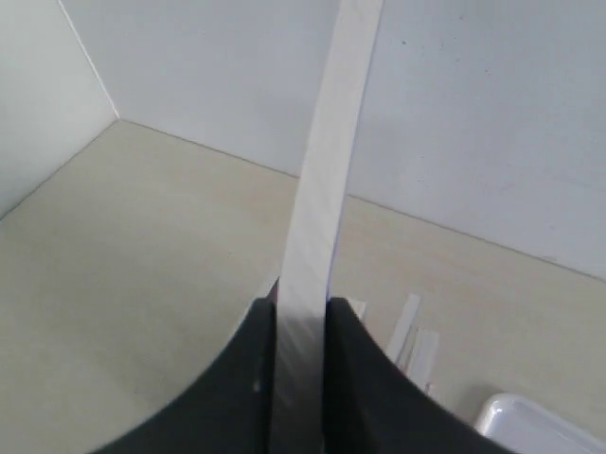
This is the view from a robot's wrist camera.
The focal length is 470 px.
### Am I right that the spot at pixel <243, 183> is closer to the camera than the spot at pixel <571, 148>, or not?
no

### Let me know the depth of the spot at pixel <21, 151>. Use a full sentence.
The spot at pixel <21, 151> appears at a camera distance of 0.840 m.

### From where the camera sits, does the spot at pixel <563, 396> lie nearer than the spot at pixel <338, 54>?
no

